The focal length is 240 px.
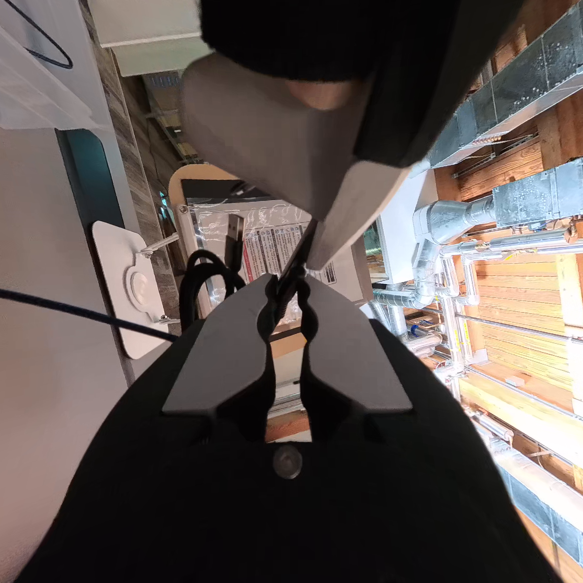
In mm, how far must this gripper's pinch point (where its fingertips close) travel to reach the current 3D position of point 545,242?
2249

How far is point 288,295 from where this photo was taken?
0.126 meters

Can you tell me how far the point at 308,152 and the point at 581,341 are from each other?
263.1 cm

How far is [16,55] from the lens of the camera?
0.179m

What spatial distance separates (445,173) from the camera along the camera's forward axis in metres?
2.881

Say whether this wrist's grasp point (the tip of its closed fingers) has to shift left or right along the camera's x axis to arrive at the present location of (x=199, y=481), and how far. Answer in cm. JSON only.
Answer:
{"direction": "left", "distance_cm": 1.7}

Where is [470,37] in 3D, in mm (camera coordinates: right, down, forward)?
(28, -40, 38)

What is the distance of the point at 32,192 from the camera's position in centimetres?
27.7

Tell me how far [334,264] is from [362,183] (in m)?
0.434

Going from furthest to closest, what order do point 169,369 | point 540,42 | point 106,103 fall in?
point 540,42 > point 106,103 > point 169,369

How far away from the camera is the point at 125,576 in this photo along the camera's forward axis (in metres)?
0.037

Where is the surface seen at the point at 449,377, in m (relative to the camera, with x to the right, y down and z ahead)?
(1.804, 0.979, 2.792)

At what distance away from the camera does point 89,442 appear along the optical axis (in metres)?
0.276

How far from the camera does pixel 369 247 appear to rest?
4148 mm

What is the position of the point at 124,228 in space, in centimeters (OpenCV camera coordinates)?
(-31.3, -11.8, 45.7)

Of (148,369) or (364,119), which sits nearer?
(364,119)

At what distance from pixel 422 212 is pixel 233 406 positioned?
10.279ft

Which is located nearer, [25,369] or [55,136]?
[25,369]

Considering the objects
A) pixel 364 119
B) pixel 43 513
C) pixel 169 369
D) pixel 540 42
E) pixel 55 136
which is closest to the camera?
pixel 364 119

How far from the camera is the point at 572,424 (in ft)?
6.326

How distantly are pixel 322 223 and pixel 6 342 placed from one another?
301 millimetres

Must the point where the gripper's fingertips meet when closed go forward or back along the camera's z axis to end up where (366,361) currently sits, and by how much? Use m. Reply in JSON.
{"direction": "back", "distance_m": 0.068}

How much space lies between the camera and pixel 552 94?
1416mm

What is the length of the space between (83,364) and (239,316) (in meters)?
0.311

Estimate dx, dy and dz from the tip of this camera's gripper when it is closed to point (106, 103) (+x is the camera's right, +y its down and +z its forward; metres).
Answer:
(-0.373, -0.371, 0.349)

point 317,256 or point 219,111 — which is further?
point 317,256

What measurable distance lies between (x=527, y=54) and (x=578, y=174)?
2.493 ft
